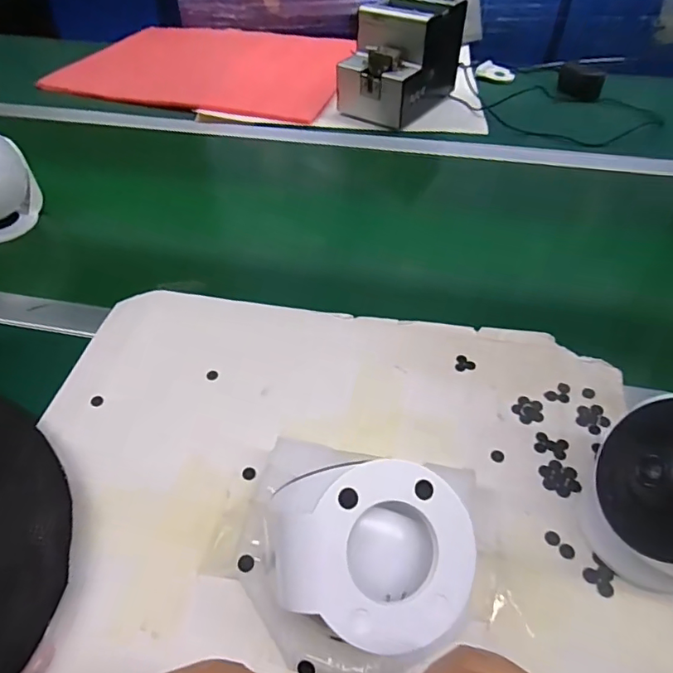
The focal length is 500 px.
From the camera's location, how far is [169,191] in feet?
3.646

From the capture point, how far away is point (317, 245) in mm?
1267

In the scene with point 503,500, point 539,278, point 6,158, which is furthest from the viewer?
point 539,278

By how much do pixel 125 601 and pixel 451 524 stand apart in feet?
0.732

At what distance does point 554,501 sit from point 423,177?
3.057ft

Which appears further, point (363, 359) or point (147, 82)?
point (147, 82)

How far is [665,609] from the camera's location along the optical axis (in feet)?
1.078

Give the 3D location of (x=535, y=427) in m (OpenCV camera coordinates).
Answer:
(0.168, 0.077, 0.424)

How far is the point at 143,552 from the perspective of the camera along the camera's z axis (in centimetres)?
34.0

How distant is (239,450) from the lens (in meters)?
0.408

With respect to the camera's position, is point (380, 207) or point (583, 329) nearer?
point (583, 329)

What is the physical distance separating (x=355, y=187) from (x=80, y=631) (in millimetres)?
1075

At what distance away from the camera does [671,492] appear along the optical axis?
0.302m

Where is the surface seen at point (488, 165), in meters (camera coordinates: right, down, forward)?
(0.333, -0.376, 1.103)

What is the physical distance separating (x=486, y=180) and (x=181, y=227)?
70.8cm

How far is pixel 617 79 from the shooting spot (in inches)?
42.16

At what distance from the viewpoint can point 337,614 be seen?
8.96 inches

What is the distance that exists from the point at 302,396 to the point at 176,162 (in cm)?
83.9

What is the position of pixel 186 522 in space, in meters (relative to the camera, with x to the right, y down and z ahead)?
(-0.110, 0.137, 0.360)

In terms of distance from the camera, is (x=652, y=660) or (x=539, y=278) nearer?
(x=652, y=660)

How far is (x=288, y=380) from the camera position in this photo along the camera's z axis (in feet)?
1.505

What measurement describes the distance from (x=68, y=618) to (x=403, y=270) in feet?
3.451

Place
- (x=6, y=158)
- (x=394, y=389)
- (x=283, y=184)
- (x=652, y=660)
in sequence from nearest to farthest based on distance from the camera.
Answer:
(x=652, y=660) → (x=394, y=389) → (x=6, y=158) → (x=283, y=184)
